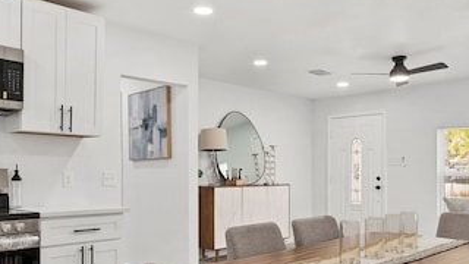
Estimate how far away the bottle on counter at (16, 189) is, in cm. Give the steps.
Edge pixels: (16, 163), (16, 209)
Actual size ≈ 33.4 cm
Apparent size = 209 − 163 = 46 px
Focal length ≈ 450 px
Distance = focal length × actual size ÷ apparent size = 450 × 33.4 ÷ 46 = 326.7 cm
